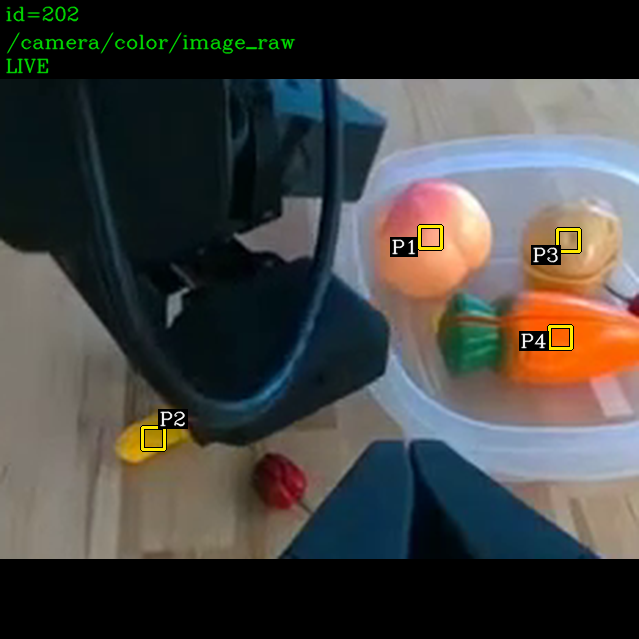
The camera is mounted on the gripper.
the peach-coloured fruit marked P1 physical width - 52 mm
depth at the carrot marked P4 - 363 mm
